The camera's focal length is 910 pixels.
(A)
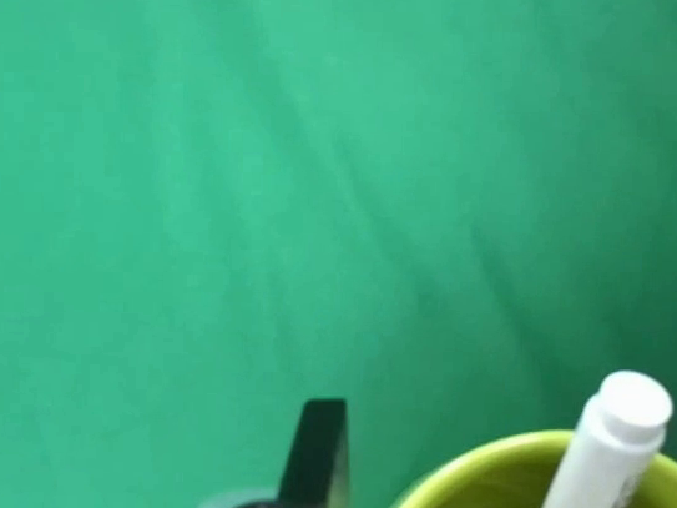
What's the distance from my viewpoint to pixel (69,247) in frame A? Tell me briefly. About 285 millimetres from the camera.
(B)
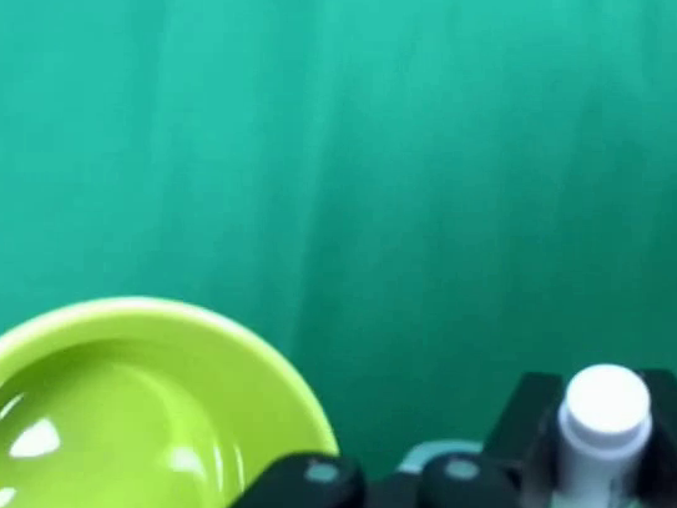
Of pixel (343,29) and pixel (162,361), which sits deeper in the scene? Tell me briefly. Pixel (343,29) sits farther back.
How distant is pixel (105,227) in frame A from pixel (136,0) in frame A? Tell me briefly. approx 74 millimetres
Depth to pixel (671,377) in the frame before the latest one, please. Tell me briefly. Somewhere near 267 millimetres.
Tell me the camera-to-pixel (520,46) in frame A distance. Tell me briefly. Estimated at 293 millimetres.
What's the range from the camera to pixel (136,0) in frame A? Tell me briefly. Depth: 302 millimetres.
